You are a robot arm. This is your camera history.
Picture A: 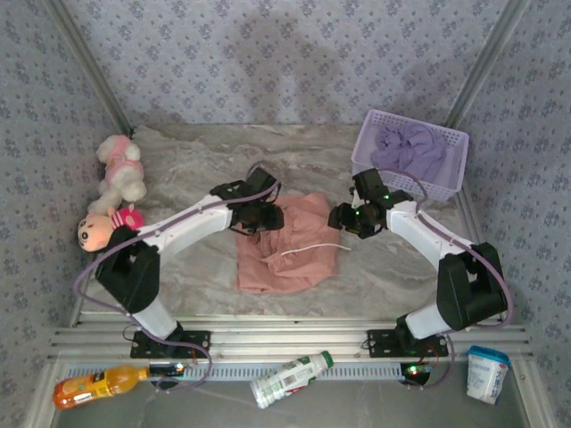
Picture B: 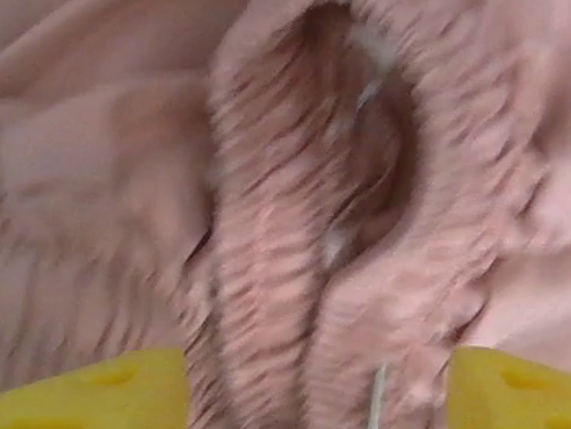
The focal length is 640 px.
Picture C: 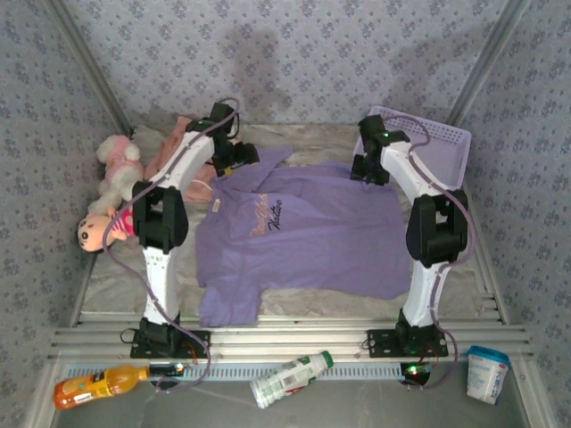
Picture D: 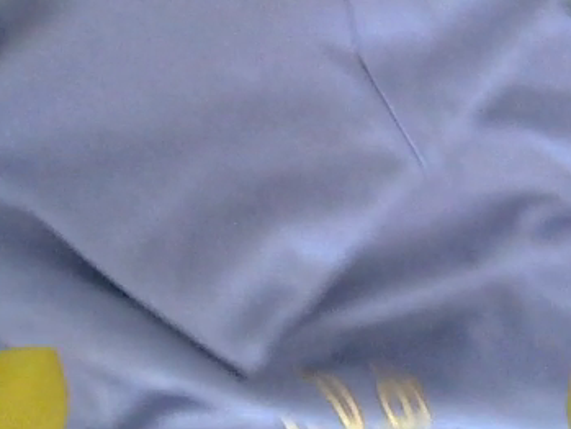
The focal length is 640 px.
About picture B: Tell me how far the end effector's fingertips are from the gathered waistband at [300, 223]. 5.6 centimeters
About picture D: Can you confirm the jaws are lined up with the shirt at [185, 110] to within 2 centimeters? no
